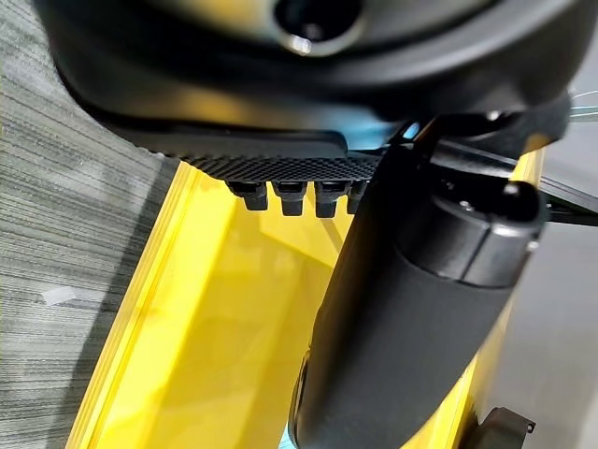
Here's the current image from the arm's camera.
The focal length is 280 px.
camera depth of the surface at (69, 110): 41.9 centimeters
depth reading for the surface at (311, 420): 9.0 centimeters
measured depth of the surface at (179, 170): 40.8 centimeters
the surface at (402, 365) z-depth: 6.6 centimeters
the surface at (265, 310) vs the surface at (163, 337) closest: the surface at (163, 337)
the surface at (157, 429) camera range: 41.7 centimeters
